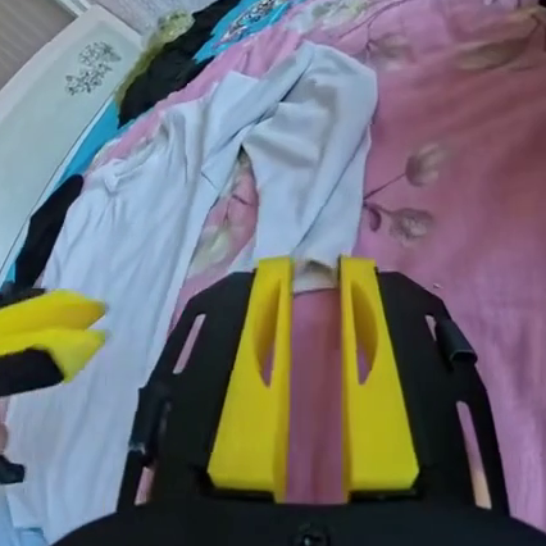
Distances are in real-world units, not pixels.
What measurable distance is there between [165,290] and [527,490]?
0.36 meters

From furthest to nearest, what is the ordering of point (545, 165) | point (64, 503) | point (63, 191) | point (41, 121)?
point (41, 121) → point (63, 191) → point (64, 503) → point (545, 165)

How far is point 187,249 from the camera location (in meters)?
0.40

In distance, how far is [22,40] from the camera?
2.00 meters

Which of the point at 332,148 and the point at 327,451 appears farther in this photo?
the point at 332,148

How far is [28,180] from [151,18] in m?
1.27

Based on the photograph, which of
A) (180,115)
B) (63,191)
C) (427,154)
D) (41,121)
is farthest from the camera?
(41,121)

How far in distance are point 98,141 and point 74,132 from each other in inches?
14.47

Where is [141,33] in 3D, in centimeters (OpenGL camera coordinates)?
(-90.3, 155.0, -202.0)

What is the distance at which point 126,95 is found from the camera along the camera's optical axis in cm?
133.0

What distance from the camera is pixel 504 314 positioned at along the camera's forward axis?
0.16m

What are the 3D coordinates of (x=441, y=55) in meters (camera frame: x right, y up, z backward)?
(0.158, 0.210, -0.287)

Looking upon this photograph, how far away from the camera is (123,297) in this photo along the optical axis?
45.6 centimetres

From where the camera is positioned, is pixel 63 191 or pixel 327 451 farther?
pixel 63 191

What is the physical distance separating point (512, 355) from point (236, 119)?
44.9cm

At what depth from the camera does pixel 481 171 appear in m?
0.21

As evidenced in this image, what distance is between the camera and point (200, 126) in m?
0.55

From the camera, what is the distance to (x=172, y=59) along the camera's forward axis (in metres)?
1.18

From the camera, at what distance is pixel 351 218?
26.2 cm

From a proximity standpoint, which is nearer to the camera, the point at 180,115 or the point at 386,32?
the point at 386,32

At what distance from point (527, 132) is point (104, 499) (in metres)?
0.47

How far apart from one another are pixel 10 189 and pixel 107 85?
827mm

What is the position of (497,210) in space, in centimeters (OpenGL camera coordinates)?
(13.6, 3.8, -19.1)
